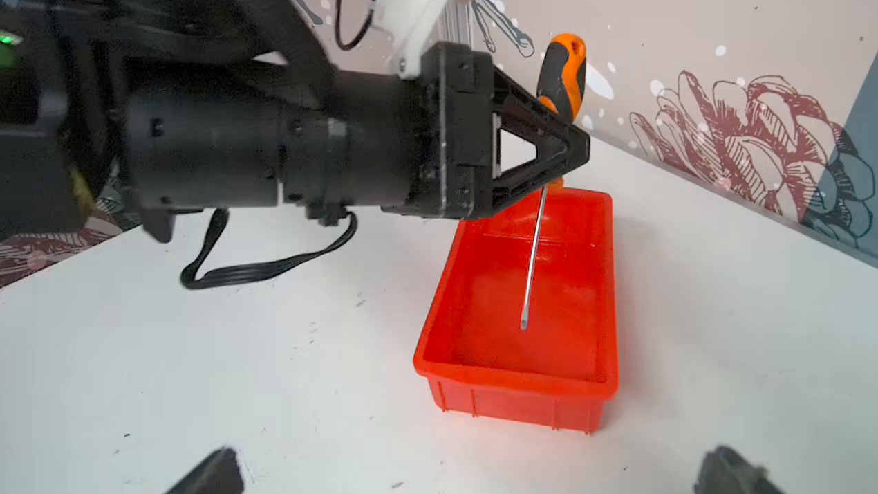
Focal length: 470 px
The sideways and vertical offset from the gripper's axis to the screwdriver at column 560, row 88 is 1.9 in to the right and 1.1 in up.
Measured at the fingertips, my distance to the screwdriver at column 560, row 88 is 7.6 in.
